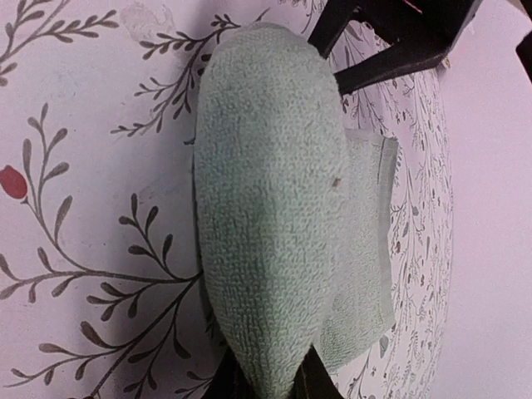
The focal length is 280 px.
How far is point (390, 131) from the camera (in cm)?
24.1
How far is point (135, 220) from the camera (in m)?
0.08
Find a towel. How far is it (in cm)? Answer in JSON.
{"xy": [270, 149], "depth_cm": 7.1}
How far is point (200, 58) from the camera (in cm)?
10.4
